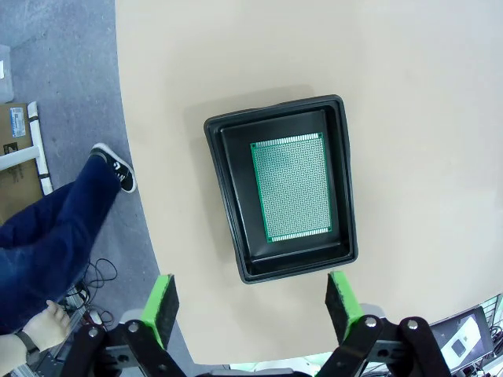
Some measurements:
viewer distance to the tray (millimetres)	286
the tray width estimate (millimetres)	134
